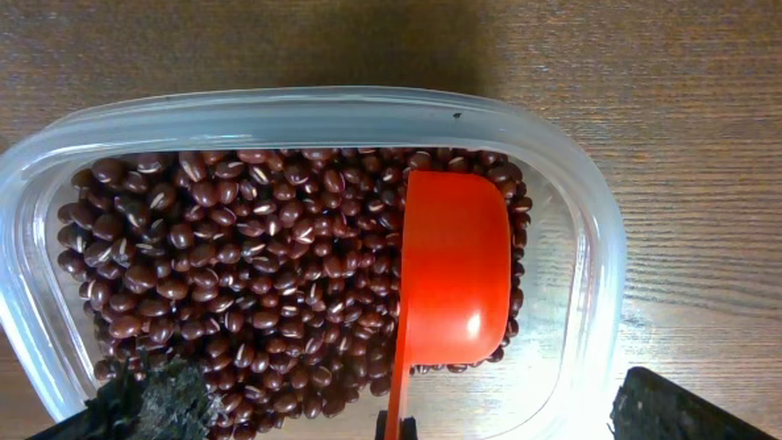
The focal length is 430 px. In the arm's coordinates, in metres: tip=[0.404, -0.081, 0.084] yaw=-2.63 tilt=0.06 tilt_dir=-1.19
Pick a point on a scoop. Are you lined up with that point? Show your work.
Scoop: pixel (454, 260)
Spot straight below the gripper: (416, 332)
Gap right in the picture ≈ 0.009 m
Gap up in the picture ≈ 0.019 m
Picture right, in the arm's axes = (cos(yaw), sin(yaw)) = (cos(-2.63), sin(-2.63)) = (-0.872, -0.490)
Picture up, in the arm's axes = (-sin(yaw), cos(yaw)) = (0.490, -0.872)
Move = gap right × picture right + gap up × picture up = 0.009 × (-0.872, -0.490) + 0.019 × (0.490, -0.872) = (0.001, -0.021) m
New position = tip + move = (0.404, -0.081) + (0.001, -0.021) = (0.405, -0.102) m
Distance to move = √(0.001² + (-0.021)²) = 0.021 m
Lined up (within 0.02 m)? 0.021 ≥ 0.02, so no
